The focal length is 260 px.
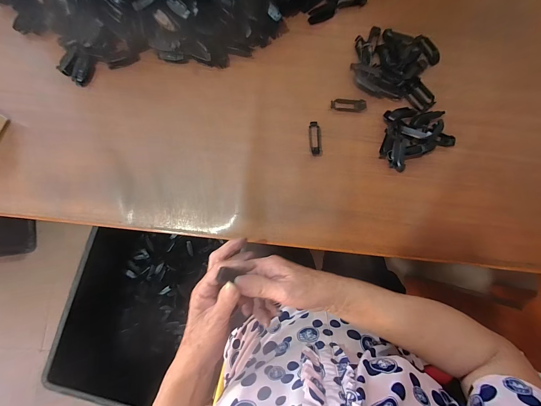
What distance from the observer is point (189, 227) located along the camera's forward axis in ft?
1.341

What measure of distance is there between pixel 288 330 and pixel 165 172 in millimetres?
313

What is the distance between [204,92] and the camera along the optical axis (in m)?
0.442

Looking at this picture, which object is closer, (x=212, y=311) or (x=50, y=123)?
(x=212, y=311)

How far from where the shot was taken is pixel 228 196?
41.9cm

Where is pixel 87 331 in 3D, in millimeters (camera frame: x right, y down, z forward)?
(-656, 462, 932)

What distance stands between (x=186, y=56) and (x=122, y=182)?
0.772 feet

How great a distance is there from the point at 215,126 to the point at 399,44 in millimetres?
342

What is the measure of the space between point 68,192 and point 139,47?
10.33 inches

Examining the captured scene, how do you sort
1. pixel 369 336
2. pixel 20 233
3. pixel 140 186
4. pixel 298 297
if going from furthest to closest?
pixel 20 233
pixel 140 186
pixel 369 336
pixel 298 297

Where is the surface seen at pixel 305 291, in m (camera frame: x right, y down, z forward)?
(0.038, 0.097, 0.284)

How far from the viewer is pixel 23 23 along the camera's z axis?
44.4 cm

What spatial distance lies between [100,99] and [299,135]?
340 mm

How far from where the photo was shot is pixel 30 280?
3.487ft

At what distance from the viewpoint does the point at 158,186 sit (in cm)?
42.4

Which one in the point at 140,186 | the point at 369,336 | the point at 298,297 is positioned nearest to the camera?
the point at 298,297

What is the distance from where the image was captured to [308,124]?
1.406 feet

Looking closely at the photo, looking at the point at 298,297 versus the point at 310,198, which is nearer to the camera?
the point at 298,297

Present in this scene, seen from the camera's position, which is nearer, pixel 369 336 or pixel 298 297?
pixel 298 297

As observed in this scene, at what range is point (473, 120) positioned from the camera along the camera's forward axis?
0.431 m

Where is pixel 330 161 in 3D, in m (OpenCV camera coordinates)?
(0.098, -0.069, 0.428)

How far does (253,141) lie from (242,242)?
17.7 cm

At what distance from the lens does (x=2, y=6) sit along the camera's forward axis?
0.450 m
